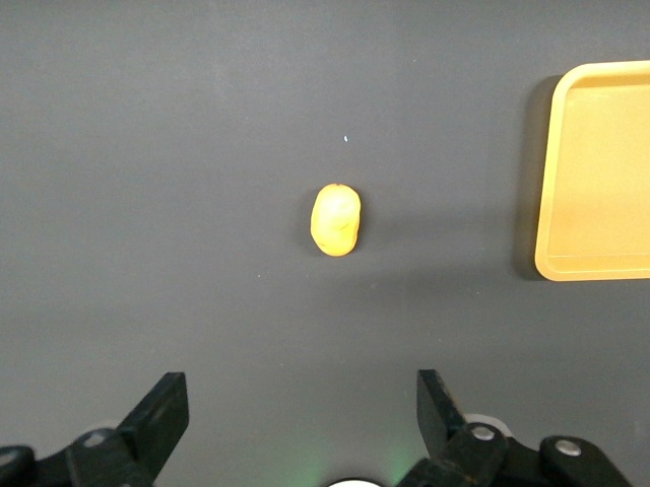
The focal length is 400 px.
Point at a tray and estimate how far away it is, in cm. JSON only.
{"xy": [594, 210], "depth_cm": 51.1}
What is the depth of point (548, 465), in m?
0.094
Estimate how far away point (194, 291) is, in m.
0.564
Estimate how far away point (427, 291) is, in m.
0.556
